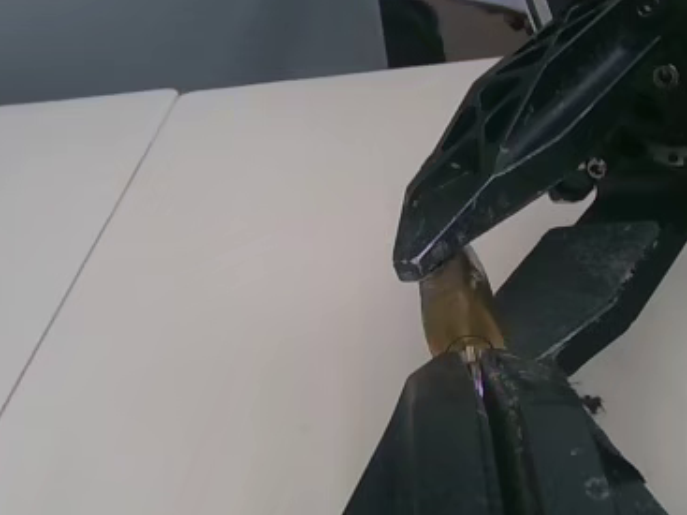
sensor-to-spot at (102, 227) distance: 444 millimetres
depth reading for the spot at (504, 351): 96 millimetres
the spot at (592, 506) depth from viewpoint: 61 millimetres
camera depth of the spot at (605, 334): 123 millimetres
